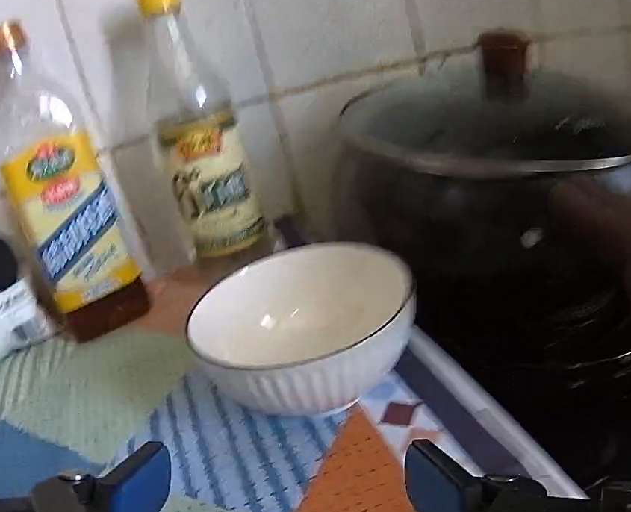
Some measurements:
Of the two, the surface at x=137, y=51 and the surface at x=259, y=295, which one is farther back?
surface at x=137, y=51
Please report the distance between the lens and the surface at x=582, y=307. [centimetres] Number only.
34.4
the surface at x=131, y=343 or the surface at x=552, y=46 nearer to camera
surface at x=131, y=343
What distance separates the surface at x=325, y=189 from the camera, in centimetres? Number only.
53.8
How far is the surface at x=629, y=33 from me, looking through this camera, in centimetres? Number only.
58.7
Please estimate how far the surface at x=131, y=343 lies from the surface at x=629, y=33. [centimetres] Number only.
67.7
